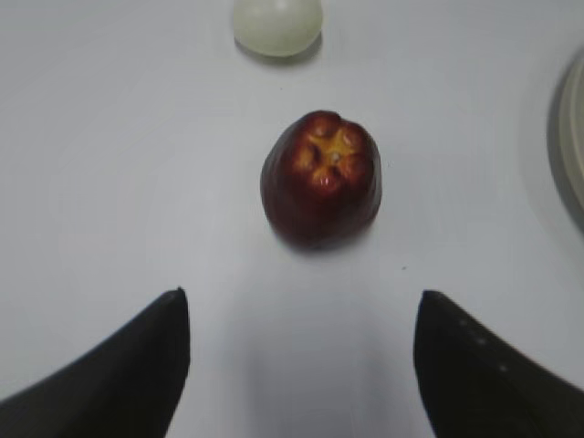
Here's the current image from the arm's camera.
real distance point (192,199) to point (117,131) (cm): 6.8
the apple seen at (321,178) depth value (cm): 21.7
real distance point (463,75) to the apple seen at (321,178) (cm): 16.8
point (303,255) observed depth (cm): 28.8
